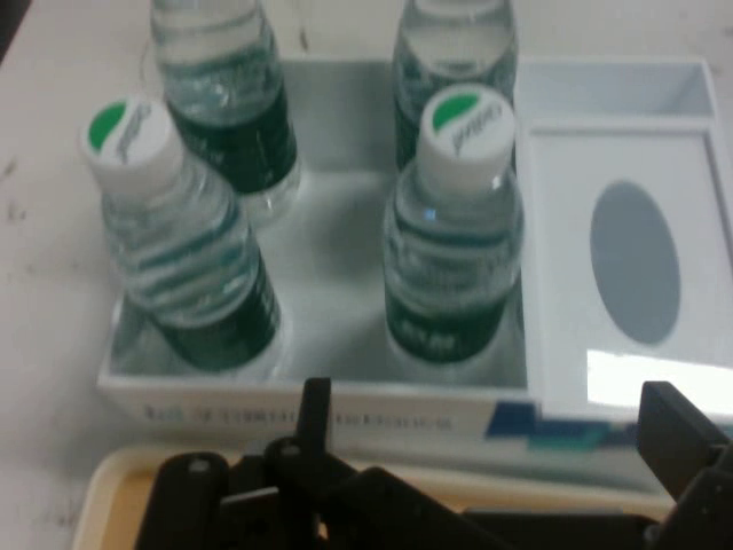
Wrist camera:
Next: the surface at (x=389, y=64) or the surface at (x=346, y=20), which is closer to the camera?
=> surface at (x=389, y=64)
Depth of the surface at (x=109, y=406) from the viewer, in inches? Leave out the unit.
=> 15.2
Does the surface at (x=81, y=484) lie beyond 19 inches of the camera? Return a boolean.
=> false
Tell me the distance from the viewpoint to the surface at (x=304, y=345). [inches] Leave out the unit.
=> 15.6
is the camera less than 30 inches away from the surface at (x=28, y=421)
Return a boolean.
=> true
